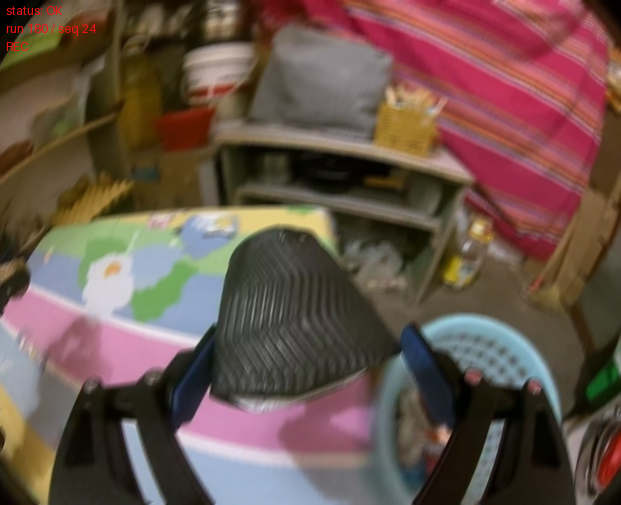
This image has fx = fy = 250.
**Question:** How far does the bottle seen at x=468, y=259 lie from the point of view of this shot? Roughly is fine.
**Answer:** 35 inches.

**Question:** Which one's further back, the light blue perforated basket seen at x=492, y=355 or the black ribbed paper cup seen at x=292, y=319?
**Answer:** The light blue perforated basket.

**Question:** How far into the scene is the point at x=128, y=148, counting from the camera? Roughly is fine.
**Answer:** 25 inches.

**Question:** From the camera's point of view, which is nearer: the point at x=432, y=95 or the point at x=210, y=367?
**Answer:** The point at x=210, y=367.

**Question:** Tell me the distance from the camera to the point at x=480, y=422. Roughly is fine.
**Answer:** 2 inches.

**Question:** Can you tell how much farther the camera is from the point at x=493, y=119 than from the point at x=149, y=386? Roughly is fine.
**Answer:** 24 inches.

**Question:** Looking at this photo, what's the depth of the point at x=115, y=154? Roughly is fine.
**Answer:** 24 inches.

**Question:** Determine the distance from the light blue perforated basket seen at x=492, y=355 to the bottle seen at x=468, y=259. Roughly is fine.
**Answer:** 31 inches.

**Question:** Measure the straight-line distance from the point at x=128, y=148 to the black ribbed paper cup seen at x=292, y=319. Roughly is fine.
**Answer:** 37 inches.

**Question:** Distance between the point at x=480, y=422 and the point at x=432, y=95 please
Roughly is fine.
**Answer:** 40 inches.

